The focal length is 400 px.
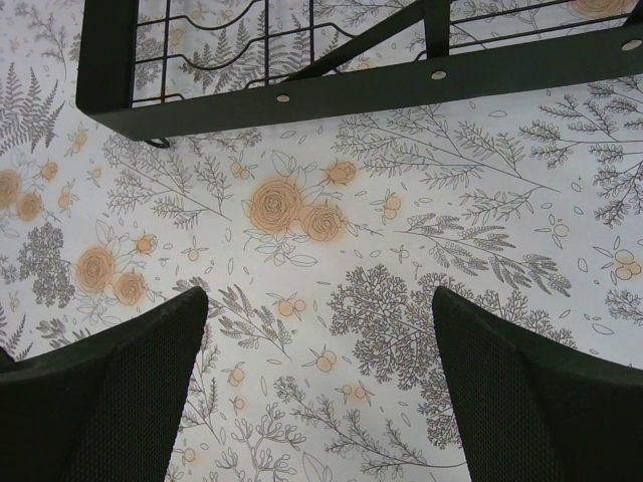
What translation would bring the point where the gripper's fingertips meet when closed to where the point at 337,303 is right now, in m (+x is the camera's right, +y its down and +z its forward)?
(0.012, 0.021, 0.126)

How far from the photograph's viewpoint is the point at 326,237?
0.285m

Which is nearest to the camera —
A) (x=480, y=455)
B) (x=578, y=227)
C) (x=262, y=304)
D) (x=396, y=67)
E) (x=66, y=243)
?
(x=480, y=455)

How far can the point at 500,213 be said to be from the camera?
255 mm

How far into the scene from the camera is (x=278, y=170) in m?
0.304

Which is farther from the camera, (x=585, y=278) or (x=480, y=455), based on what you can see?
(x=585, y=278)

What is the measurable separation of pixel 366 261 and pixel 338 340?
0.058 metres

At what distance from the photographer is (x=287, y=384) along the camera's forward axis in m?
0.275

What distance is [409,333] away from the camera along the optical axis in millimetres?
258

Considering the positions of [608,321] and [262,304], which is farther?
[262,304]

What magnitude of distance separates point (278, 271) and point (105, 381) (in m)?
0.211

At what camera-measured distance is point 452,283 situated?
0.841ft

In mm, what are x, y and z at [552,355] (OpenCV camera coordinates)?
(48, 23, 81)

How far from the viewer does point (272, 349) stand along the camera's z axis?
0.926ft

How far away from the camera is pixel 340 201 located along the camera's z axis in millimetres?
287

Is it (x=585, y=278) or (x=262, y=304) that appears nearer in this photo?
(x=585, y=278)

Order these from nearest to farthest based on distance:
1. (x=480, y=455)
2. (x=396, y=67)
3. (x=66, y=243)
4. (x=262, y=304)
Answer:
(x=480, y=455) < (x=396, y=67) < (x=262, y=304) < (x=66, y=243)

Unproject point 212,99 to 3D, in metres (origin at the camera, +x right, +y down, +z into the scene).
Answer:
(-0.070, -0.093, 0.251)

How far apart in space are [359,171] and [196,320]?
0.605 ft

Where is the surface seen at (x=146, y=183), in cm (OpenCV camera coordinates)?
(-15.1, -5.3, 33.7)

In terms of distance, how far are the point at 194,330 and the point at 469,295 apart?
182 millimetres

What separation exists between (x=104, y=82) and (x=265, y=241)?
176mm

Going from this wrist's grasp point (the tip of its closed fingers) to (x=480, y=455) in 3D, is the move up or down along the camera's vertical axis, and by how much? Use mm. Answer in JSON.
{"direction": "down", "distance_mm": 36}

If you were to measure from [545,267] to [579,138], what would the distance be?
0.087 meters

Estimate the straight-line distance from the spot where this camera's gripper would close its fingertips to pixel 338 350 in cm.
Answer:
13.2

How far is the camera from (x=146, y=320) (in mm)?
106

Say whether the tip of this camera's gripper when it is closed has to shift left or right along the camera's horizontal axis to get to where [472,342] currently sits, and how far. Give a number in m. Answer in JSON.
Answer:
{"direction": "right", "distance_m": 0.042}
